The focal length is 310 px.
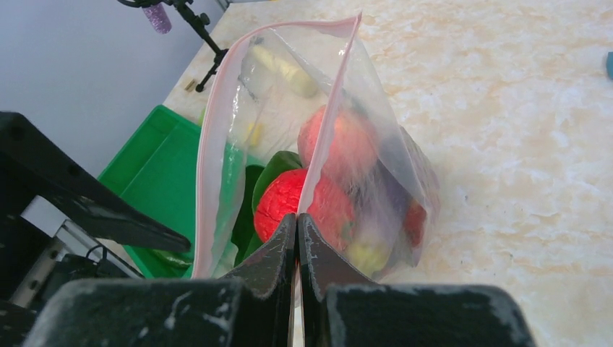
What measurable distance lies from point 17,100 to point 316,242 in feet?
2.577

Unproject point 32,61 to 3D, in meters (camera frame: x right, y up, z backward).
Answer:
(-0.546, 0.227, -0.616)

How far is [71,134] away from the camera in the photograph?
699 millimetres

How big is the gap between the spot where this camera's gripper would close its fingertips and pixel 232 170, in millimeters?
78

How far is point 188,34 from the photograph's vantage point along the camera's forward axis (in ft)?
2.863

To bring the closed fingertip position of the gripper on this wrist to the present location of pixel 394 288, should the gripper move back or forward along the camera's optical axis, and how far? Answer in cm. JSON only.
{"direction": "back", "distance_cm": 11.6}

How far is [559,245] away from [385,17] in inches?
19.14

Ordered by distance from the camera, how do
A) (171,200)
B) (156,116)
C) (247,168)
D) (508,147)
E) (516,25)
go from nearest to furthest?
1. (247,168)
2. (508,147)
3. (516,25)
4. (171,200)
5. (156,116)

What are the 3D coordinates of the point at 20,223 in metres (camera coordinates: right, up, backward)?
(-0.175, -0.029, -0.189)

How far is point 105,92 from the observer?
73.6cm

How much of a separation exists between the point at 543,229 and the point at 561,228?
0.016 meters

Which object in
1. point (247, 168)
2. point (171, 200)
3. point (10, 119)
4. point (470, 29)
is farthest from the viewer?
point (171, 200)

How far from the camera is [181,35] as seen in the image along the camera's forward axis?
33.77 inches

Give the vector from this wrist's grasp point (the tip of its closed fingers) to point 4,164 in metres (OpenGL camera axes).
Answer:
(-0.151, 0.026, -0.009)

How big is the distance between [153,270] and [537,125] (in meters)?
0.591

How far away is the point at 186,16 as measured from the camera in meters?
0.572

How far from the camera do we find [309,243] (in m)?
0.104

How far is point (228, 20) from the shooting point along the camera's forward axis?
845 mm

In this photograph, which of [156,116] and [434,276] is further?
[156,116]

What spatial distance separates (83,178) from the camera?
18.0 centimetres

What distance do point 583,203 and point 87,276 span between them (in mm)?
667

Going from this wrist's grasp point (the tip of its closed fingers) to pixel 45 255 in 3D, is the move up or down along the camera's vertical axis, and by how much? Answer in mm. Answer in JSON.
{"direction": "down", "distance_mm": 31}

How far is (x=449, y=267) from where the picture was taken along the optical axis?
0.372 meters

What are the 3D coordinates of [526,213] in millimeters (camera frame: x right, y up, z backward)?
(260, -45, -365)

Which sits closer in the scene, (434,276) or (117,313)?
(117,313)

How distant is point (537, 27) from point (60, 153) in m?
0.607

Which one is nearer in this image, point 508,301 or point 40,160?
point 508,301
